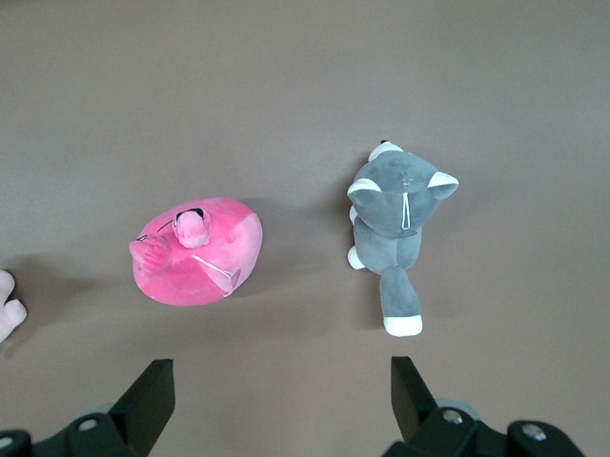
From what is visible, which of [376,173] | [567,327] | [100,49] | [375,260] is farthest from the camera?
[567,327]

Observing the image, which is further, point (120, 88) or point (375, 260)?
point (120, 88)

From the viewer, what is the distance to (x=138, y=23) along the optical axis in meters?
0.579

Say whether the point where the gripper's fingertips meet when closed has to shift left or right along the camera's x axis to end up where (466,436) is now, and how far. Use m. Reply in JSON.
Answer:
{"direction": "right", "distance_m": 0.053}

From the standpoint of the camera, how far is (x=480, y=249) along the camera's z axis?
61.4cm

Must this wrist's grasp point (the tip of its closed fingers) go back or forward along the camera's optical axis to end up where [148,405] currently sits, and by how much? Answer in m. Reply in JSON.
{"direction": "back", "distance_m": 0.040}

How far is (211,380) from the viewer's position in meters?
0.619

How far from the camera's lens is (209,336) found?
61.4 cm

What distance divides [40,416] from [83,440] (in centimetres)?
69.9

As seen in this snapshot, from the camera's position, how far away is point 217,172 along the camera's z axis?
596mm

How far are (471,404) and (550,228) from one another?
32.8 cm

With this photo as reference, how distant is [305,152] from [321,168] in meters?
0.037

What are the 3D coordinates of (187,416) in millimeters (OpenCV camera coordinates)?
(-204, 317, 622)

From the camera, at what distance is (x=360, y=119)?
0.596m

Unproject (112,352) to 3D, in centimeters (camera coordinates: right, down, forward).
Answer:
(-32.5, 20.5, 61.1)

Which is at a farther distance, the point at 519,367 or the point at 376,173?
the point at 519,367

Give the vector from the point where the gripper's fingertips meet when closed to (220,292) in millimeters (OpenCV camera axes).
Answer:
(-108, 26, 340)

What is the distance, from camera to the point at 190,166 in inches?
23.41

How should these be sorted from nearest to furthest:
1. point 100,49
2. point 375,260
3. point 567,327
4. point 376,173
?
1. point 376,173
2. point 375,260
3. point 100,49
4. point 567,327

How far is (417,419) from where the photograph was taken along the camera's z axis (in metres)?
0.115

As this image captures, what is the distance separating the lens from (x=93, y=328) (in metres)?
0.608

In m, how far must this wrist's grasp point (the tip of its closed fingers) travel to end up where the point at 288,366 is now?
0.488

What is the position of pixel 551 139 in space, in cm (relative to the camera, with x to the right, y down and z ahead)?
(40.3, -15.0, 60.4)

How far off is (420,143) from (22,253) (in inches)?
26.60

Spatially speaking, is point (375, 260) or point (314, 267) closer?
point (375, 260)

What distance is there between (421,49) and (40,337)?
78.5 centimetres

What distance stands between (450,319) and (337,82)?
0.435 metres
